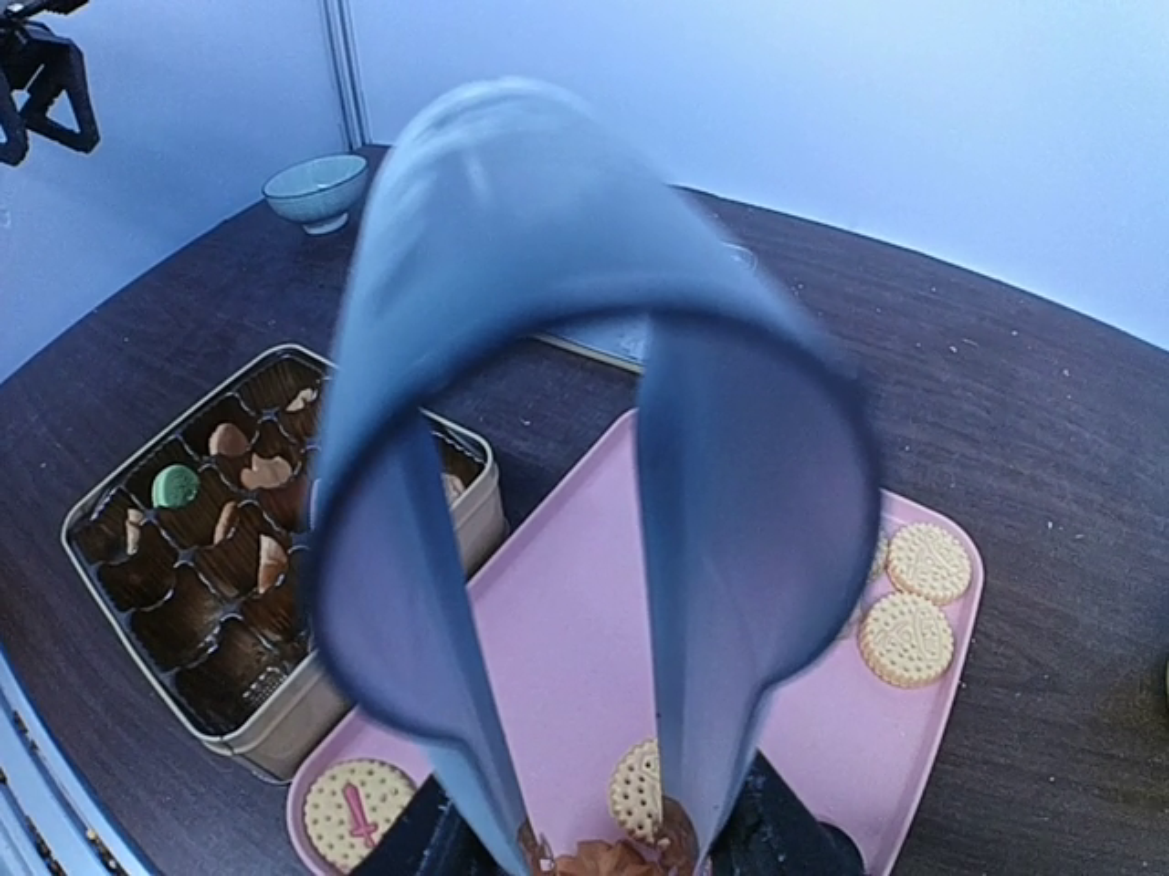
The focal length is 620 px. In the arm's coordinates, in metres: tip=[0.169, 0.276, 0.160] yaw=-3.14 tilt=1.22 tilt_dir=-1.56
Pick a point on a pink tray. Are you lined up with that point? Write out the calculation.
Pink tray: pixel (561, 619)
Spot straight below the gripper: (612, 861)
Offset right in the image ≈ -0.022 m
Offset up in the image ≈ 0.111 m
Image right, in the arm's axes = (cos(yaw), sin(yaw)) = (cos(-3.14), sin(-3.14)) = (-1.000, -0.002)
Image up, in the arm's axes = (-sin(yaw), cos(yaw)) = (0.002, -1.000)
Move = offset right × image right + offset up × image up = -0.022 × (-1.000, -0.002) + 0.111 × (0.002, -1.000) = (0.022, -0.111) m
New position = tip + move = (0.169, 0.276) + (0.022, -0.111) = (0.191, 0.165) m
Length of the move = √(0.022² + (-0.111)²) = 0.113 m
Lined up (within 0.02 m)? 0.113 ≥ 0.02, so no
